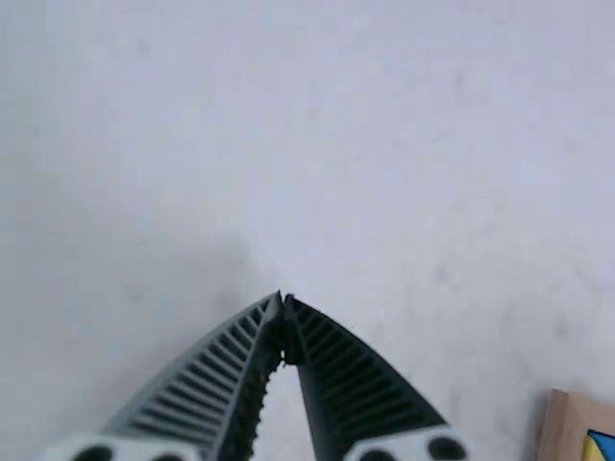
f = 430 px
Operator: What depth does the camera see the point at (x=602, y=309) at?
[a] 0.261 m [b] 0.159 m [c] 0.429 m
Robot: b
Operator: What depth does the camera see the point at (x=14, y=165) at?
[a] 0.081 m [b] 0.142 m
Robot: b
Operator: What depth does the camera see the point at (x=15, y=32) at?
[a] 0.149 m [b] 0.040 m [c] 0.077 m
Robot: a
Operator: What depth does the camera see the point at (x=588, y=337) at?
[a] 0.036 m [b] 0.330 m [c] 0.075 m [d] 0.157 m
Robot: d
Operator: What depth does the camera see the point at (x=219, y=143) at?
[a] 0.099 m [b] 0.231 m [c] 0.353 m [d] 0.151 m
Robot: d
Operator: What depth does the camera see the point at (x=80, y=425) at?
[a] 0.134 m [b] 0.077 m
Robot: a
